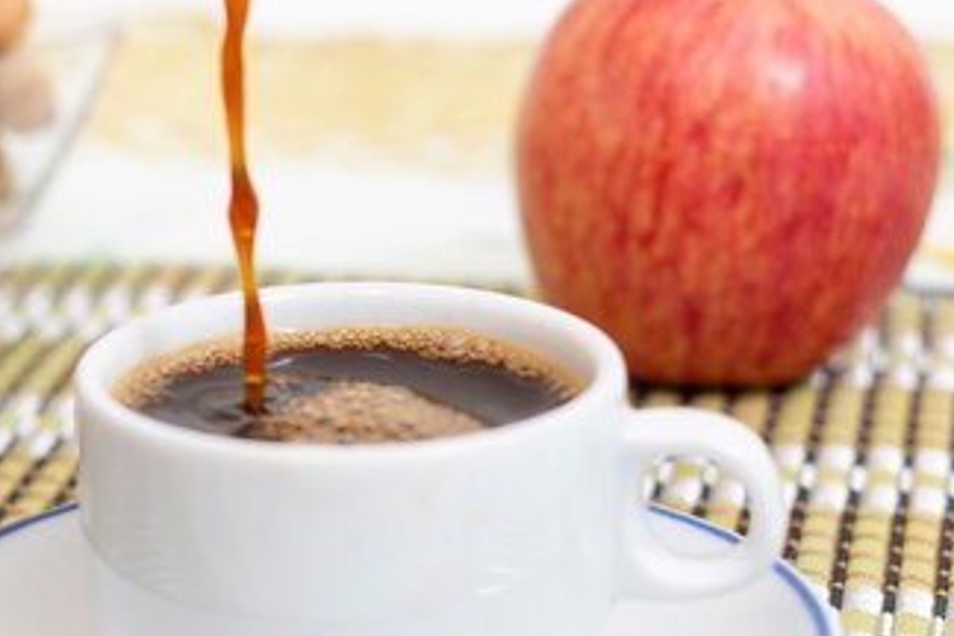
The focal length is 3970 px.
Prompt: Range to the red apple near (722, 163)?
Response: 76.1 cm.

